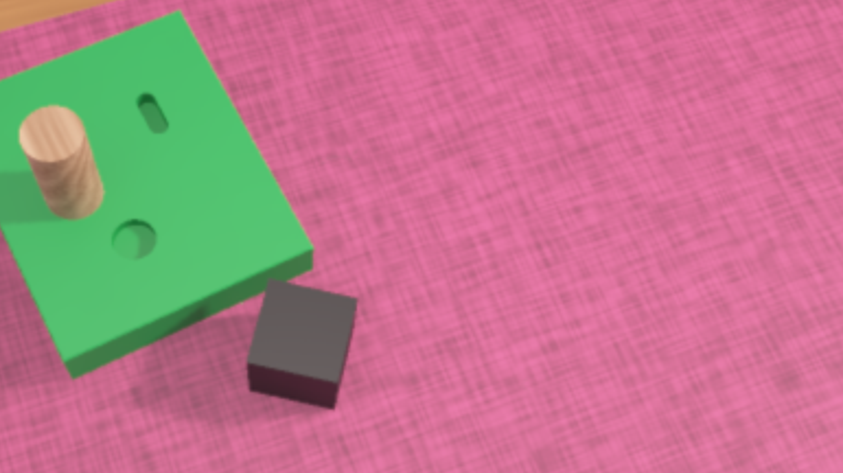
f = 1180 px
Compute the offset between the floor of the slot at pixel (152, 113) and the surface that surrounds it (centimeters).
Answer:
0.6
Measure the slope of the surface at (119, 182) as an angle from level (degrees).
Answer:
0
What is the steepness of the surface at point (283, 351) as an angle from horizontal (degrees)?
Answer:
0
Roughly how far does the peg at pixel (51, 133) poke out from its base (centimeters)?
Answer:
3.6
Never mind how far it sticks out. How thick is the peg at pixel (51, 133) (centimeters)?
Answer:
1.8
